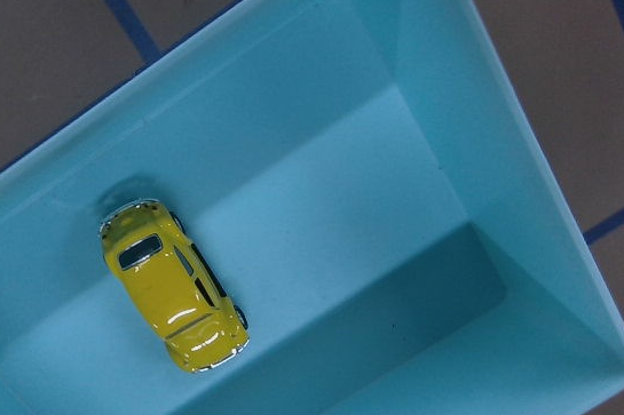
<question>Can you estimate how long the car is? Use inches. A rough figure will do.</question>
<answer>4 inches</answer>
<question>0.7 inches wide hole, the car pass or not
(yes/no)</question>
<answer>No</answer>
